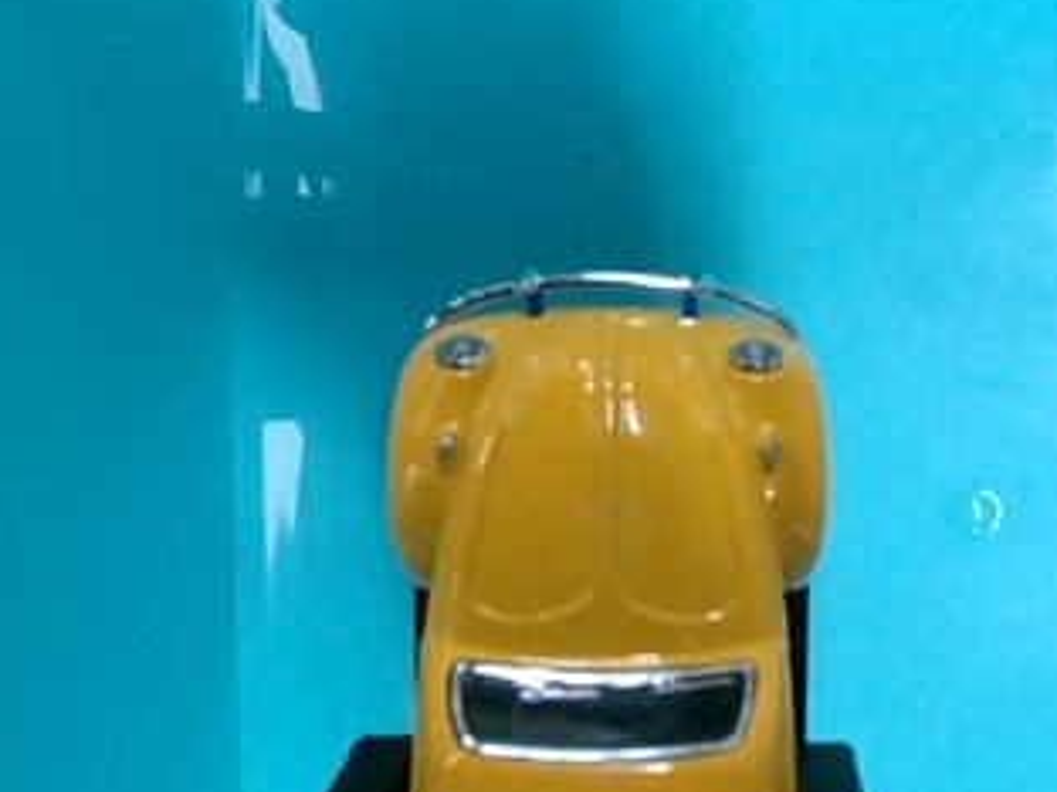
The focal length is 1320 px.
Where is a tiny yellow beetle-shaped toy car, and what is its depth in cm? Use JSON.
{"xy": [597, 726], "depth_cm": 13.2}
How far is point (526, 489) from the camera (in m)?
0.136
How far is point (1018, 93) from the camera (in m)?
0.238
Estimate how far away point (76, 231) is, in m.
0.212
